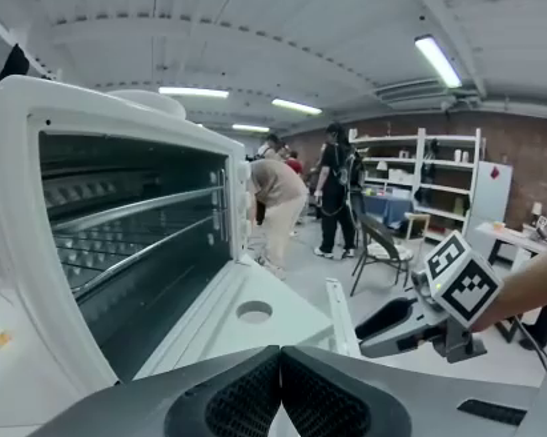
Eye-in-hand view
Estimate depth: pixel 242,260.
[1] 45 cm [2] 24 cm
[1]
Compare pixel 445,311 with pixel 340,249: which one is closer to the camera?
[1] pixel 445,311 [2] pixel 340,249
[1]
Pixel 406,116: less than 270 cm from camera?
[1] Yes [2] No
[2]
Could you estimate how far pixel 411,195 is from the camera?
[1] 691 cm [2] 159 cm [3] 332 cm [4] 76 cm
[3]
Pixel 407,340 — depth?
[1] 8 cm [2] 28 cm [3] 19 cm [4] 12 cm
[3]
